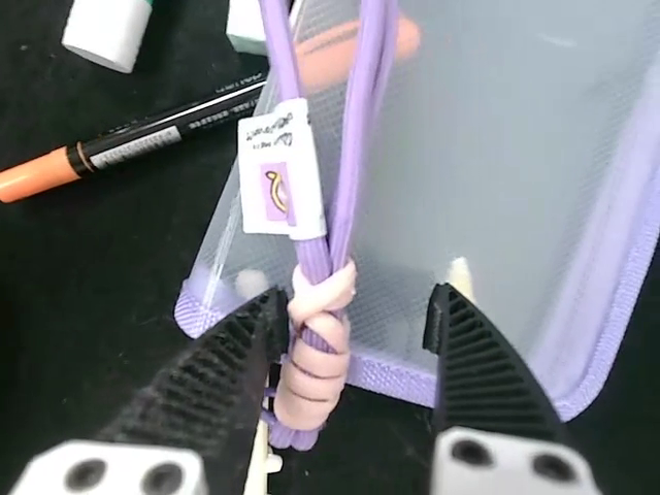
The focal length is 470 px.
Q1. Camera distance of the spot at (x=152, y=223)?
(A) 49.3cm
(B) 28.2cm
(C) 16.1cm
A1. (C)

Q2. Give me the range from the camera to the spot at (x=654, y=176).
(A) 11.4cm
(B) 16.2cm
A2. (B)

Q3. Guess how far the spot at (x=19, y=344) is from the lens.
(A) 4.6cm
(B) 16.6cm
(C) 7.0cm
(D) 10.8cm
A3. (B)

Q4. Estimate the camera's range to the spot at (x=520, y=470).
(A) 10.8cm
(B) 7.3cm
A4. (B)

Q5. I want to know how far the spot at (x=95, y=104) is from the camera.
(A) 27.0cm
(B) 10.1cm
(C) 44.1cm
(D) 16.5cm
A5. (D)

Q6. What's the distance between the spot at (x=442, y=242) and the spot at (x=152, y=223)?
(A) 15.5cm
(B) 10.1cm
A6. (B)

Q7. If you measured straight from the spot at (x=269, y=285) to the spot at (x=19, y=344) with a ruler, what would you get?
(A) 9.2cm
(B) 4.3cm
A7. (A)

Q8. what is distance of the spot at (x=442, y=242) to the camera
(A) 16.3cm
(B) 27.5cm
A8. (A)

